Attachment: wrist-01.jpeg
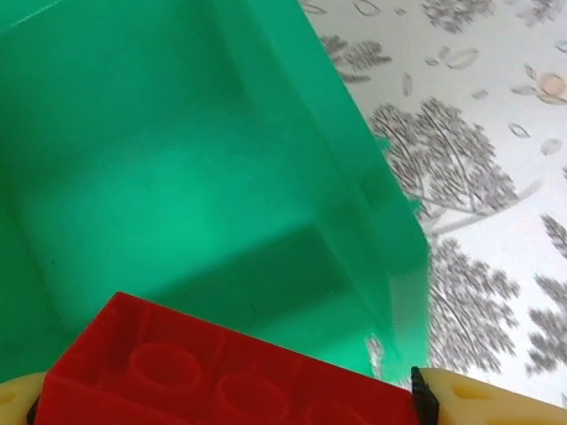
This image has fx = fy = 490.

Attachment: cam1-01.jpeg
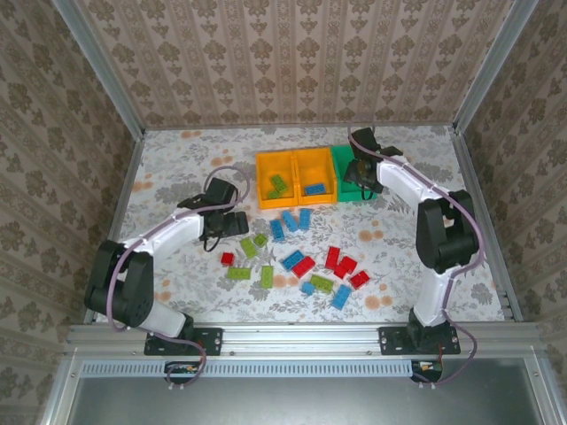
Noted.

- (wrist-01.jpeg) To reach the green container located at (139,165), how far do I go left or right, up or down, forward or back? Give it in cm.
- left by 3.3 centimetres, up by 1.2 centimetres and forward by 10.2 centimetres
